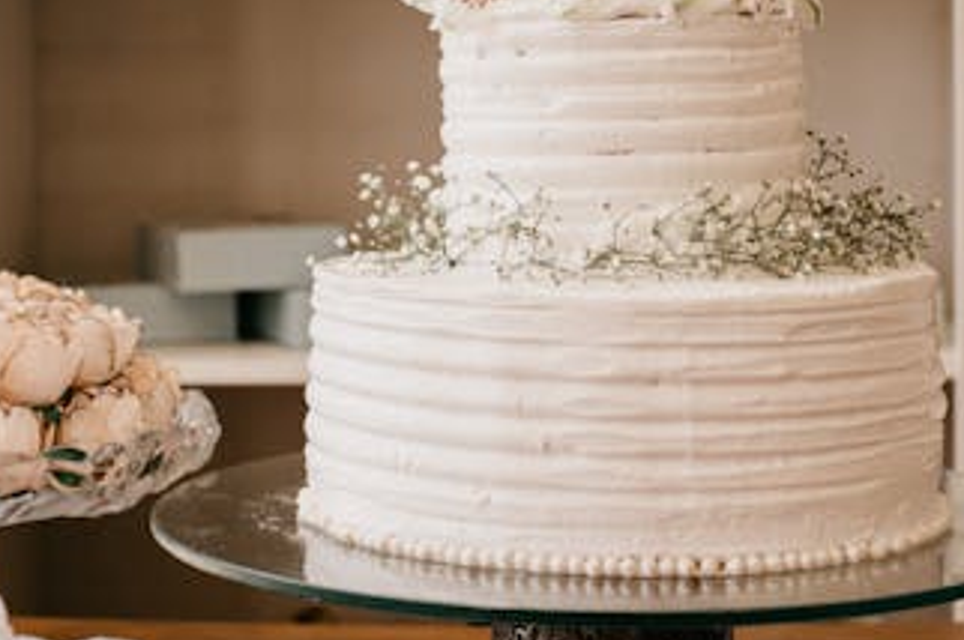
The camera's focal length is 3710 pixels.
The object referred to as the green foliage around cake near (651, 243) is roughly 0.2 metres long.
